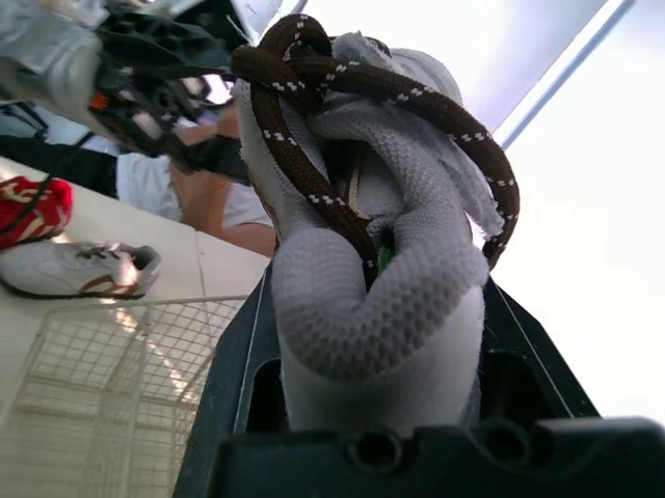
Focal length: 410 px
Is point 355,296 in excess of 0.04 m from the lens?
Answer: Yes.
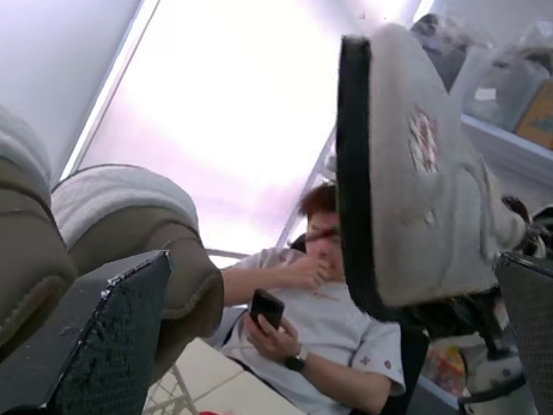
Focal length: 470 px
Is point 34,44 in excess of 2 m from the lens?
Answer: No.
